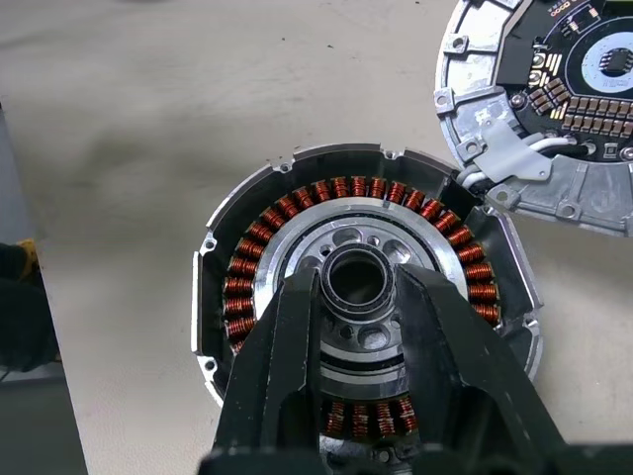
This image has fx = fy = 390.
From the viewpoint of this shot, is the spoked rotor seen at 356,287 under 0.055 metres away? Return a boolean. False
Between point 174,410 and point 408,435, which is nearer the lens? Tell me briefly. Point 408,435 is nearer the lens.
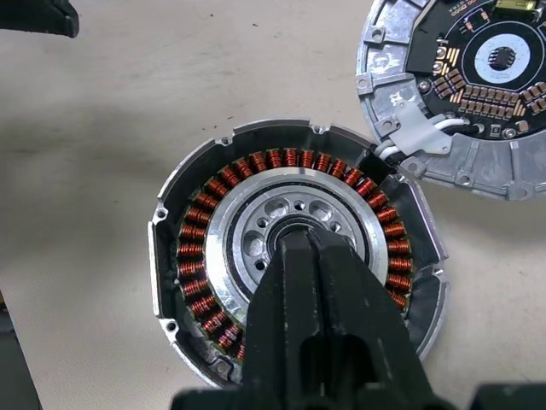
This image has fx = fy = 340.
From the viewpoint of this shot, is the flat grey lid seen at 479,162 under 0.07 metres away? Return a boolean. False
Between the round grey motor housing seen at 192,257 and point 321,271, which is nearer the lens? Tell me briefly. Point 321,271 is nearer the lens.
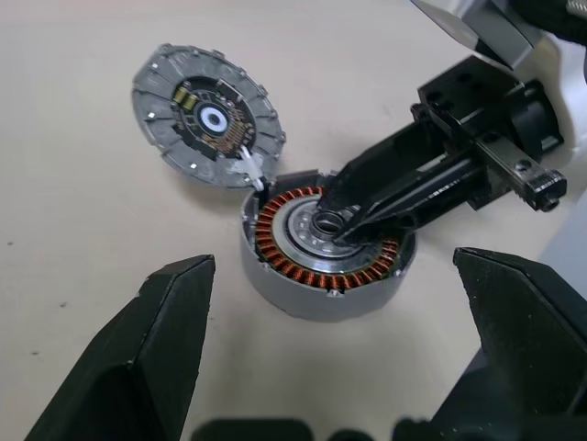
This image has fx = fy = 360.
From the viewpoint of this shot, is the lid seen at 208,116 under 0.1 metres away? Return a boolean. False
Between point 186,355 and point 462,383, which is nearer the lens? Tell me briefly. Point 186,355 is nearer the lens.
